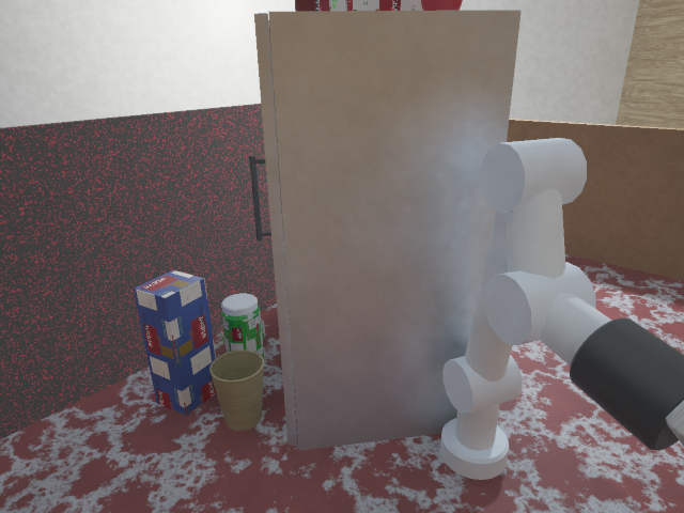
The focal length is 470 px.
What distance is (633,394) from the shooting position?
0.344 meters

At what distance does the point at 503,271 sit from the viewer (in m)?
0.506

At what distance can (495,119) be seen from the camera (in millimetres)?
538

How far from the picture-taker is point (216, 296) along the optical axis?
140.7 cm

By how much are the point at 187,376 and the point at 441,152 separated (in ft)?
1.653

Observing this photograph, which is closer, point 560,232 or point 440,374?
point 560,232

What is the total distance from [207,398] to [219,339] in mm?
188

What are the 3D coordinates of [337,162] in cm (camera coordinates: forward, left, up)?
(53.1, 0.5, 10.5)

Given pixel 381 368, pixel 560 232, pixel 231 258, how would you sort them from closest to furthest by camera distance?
pixel 560 232, pixel 381 368, pixel 231 258

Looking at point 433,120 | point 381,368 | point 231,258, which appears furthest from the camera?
point 231,258

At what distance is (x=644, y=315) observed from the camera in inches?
39.86

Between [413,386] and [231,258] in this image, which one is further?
[231,258]

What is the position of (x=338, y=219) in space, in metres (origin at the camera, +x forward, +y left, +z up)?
(0.556, 0.004, 0.043)

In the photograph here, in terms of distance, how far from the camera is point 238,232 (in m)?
1.415

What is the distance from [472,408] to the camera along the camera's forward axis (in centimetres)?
58.0

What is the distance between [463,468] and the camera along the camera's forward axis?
622 millimetres

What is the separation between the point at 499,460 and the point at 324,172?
43.1 cm

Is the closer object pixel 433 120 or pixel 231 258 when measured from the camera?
pixel 433 120

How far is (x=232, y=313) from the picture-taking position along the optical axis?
803 millimetres

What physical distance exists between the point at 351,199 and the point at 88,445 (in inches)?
21.03

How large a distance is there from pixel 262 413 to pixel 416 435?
0.242 m

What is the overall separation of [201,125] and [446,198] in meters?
0.876

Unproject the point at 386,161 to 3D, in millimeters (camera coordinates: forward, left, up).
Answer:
(538, -50, 107)
